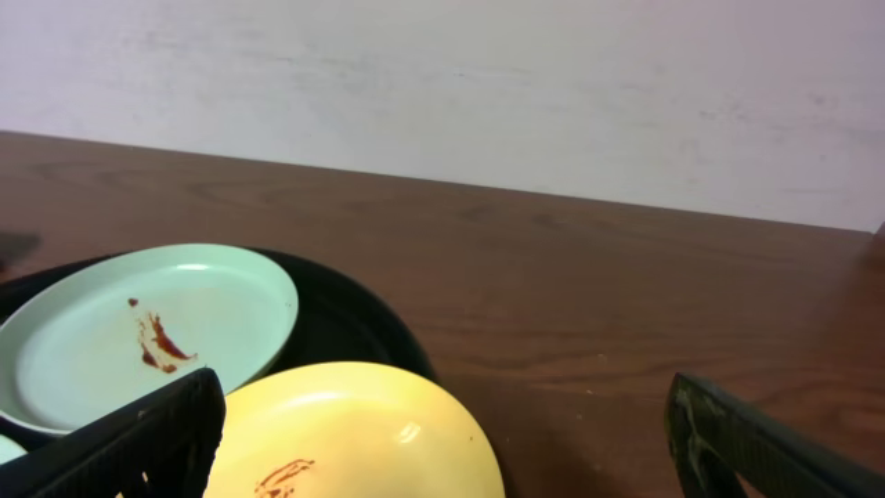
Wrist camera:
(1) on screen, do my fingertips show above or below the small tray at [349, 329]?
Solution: below
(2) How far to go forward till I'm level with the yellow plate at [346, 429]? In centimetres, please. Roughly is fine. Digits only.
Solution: 11
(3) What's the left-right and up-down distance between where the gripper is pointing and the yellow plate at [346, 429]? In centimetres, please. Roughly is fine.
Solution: 5 to the left, 13 down
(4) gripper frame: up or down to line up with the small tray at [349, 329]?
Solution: down
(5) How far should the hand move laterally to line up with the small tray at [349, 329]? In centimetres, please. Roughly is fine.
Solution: 7 to the left
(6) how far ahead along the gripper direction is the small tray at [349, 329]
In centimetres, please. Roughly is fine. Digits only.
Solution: 21
